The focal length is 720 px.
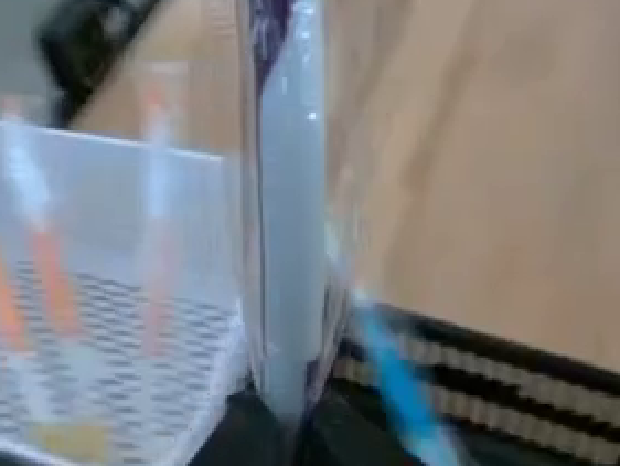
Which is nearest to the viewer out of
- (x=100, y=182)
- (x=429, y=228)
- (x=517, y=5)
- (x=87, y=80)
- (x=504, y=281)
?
(x=100, y=182)

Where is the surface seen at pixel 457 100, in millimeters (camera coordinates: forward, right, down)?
(456, 87, -79)

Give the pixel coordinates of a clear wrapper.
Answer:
(272, 144)

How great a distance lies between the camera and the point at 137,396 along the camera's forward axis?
1.077 feet

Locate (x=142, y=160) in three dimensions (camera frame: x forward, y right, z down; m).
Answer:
(0.318, -0.076, -0.033)

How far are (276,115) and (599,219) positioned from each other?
1.105 feet

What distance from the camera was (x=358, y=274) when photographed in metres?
0.373

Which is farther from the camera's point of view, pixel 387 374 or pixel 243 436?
pixel 387 374

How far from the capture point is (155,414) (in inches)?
12.68

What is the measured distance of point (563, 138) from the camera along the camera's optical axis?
1.405ft

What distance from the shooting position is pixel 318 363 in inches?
3.79

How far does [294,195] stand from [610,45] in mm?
443

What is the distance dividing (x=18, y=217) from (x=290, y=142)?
31.4 centimetres

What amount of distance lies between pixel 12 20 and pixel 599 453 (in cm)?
222.9

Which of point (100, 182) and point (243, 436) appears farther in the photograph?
point (100, 182)

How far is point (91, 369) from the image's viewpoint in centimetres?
33.9

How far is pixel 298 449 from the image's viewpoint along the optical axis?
0.092 meters

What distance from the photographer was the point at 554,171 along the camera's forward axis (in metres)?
0.412
